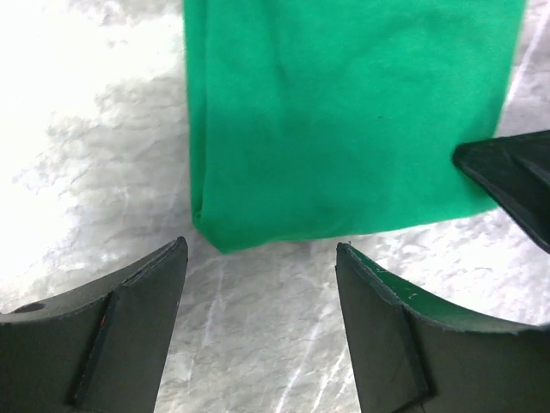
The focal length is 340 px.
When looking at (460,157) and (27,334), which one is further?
(460,157)

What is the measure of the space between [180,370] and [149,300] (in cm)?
9.3

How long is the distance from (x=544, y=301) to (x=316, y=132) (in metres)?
0.310

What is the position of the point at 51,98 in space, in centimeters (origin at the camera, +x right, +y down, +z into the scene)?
(-8.7, -4.3, 13.0)

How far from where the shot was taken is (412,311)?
2.93 inches

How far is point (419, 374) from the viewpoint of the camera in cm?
6.5

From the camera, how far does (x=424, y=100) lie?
0.198 m

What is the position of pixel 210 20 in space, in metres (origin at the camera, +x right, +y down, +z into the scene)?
(-0.028, -0.082, 0.145)

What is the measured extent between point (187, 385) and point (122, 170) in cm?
12.1

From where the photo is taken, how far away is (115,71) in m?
0.137

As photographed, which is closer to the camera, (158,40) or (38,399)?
(38,399)

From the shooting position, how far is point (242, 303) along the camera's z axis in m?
0.186

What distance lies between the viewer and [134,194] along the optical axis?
0.493 feet

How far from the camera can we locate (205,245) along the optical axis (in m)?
0.169

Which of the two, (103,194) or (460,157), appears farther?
(460,157)

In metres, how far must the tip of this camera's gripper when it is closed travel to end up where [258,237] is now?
0.028

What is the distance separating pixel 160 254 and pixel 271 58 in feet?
0.339

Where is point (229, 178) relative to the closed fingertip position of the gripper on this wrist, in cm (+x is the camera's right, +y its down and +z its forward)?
(-1.5, -3.2, 1.5)

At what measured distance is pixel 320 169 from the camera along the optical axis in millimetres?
184

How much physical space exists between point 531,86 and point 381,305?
254 millimetres

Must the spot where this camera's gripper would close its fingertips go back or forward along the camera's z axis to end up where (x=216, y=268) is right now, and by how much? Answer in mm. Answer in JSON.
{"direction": "forward", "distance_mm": 25}

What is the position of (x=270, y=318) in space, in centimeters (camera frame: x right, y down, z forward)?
(-0.2, 6.4, 19.6)

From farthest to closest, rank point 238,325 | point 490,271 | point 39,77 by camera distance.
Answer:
point 490,271 → point 238,325 → point 39,77

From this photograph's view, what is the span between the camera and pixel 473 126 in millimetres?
216

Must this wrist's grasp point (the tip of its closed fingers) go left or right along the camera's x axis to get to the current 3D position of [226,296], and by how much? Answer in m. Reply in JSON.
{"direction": "left", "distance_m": 0.019}

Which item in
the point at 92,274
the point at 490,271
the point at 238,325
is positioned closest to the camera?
the point at 92,274
